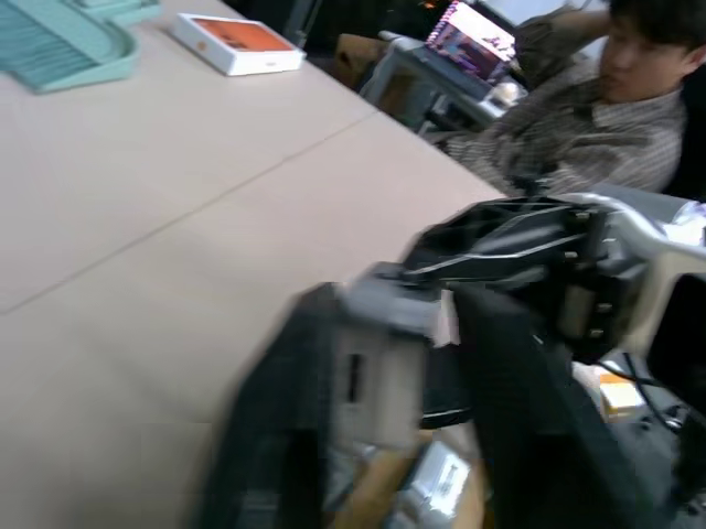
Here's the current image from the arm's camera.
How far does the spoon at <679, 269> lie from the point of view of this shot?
Not in this picture.
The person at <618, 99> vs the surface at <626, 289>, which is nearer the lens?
The surface at <626, 289>.
